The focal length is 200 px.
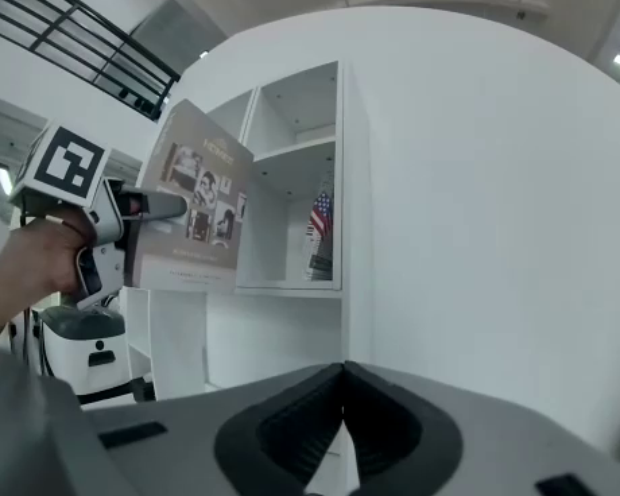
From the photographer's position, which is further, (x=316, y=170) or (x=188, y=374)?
(x=188, y=374)

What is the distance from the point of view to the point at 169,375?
0.618 m

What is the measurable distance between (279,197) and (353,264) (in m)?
0.396

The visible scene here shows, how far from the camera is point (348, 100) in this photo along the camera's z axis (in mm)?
417

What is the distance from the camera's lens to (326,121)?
2.251ft

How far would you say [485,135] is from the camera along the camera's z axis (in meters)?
0.449

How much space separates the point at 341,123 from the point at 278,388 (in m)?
0.461

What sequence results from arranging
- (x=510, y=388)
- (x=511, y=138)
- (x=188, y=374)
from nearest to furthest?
(x=510, y=388) < (x=511, y=138) < (x=188, y=374)

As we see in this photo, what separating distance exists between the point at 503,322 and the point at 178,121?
775 mm

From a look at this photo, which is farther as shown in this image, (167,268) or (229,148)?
(229,148)

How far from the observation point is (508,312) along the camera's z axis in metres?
0.351

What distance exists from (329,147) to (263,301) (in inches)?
20.39

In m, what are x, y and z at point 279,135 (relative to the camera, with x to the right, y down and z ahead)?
(-0.110, -0.379, 0.655)

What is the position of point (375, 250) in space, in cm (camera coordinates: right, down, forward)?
(18.3, 0.4, 55.3)

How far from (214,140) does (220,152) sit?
21 millimetres

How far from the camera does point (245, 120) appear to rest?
1.793 ft

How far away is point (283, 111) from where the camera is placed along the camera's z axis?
651 millimetres

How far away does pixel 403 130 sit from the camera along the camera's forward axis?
22.68 inches

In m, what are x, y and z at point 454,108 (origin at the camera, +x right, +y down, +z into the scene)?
(0.459, -0.485, 0.508)

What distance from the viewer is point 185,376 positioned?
2.226 ft

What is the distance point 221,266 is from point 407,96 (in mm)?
796

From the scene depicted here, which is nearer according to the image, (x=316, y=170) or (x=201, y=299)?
(x=316, y=170)

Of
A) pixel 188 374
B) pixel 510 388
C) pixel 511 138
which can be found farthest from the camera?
pixel 188 374
